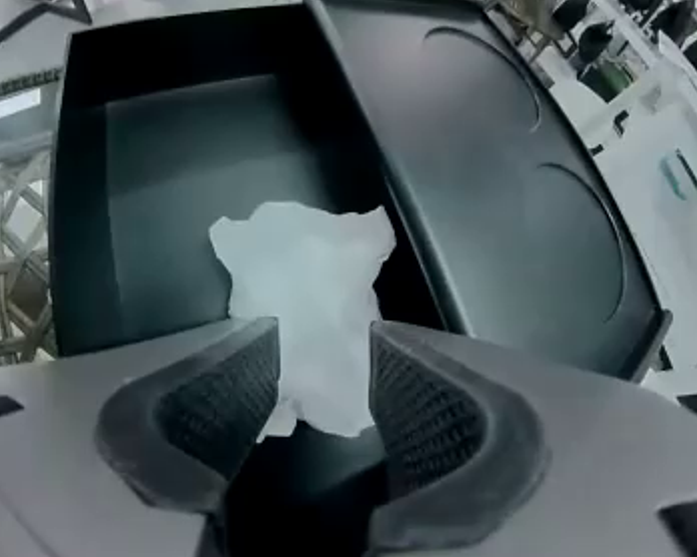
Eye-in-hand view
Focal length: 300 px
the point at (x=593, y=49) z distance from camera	1.02 m.
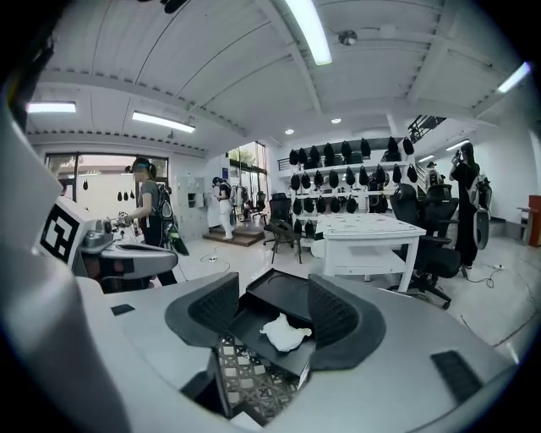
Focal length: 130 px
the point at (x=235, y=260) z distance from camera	2.16 m.
